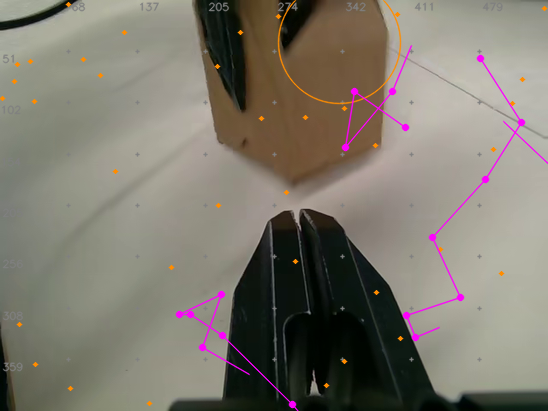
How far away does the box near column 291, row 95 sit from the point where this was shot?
approximately 6.3 inches
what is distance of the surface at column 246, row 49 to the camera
approximately 6.4 inches
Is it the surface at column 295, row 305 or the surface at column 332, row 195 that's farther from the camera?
the surface at column 332, row 195
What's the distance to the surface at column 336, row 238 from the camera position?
approximately 2.9 inches
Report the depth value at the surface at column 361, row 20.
approximately 6.4 inches
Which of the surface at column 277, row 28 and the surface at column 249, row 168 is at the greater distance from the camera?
the surface at column 249, row 168
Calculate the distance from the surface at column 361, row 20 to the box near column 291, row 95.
approximately 2.0 inches
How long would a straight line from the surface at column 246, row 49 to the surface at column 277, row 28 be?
approximately 1.0 inches
